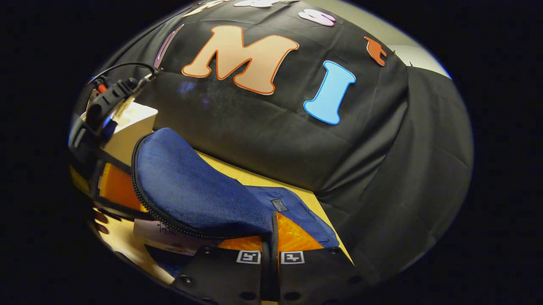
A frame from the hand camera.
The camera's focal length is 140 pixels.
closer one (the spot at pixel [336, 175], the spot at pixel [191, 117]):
The spot at pixel [191, 117].
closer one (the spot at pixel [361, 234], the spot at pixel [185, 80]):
The spot at pixel [185, 80].
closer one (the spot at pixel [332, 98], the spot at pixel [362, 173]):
The spot at pixel [332, 98].
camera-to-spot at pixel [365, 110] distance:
19.0 in.
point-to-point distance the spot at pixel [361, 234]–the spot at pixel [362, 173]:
15.9 in.
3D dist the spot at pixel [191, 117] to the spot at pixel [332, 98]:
22.3 in.
